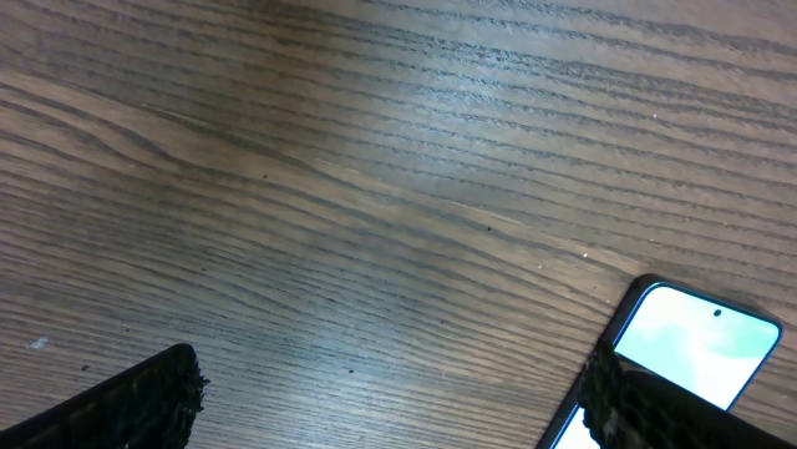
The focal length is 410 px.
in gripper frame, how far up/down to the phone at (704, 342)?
Down 2.0 in
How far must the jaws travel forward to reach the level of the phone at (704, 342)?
Approx. 2.6 in
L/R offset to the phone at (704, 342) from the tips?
Right 5.3 in
